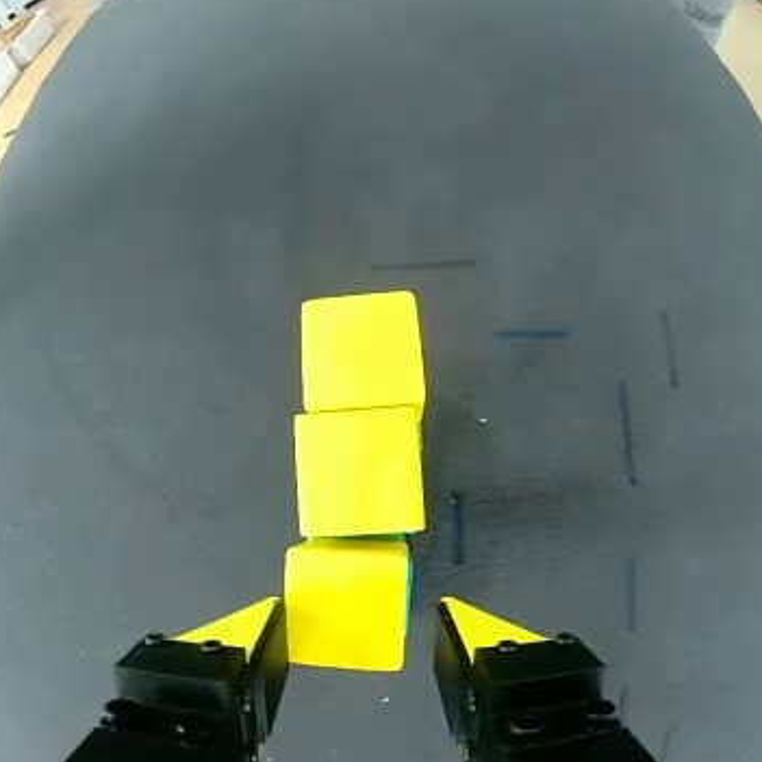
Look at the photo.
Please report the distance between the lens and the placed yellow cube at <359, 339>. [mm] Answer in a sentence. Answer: From where the picture was taken, the placed yellow cube at <359, 339> is about 113 mm away.
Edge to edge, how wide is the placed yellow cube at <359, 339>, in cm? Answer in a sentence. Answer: Side to side, the width of the placed yellow cube at <359, 339> is about 3.0 cm.
